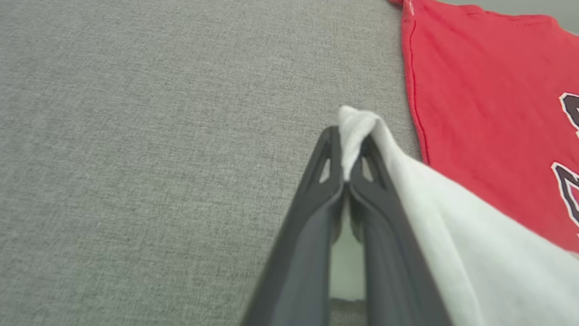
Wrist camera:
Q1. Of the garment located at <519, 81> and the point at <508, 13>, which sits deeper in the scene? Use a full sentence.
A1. Of the garment located at <519, 81> and the point at <508, 13>, the one farther from the camera is the point at <508, 13>.

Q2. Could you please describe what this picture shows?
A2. A dark two-fingered gripper is pinching a piece of white fabric above a grey, woven-looking surface, with a red garment with dark, white-edged markings lying at the right.

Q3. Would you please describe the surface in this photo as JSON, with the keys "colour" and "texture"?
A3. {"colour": "grey", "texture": "woven, fabric-like"}

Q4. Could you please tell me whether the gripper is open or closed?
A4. The gripper is closed, with fabric pinched between its tips.

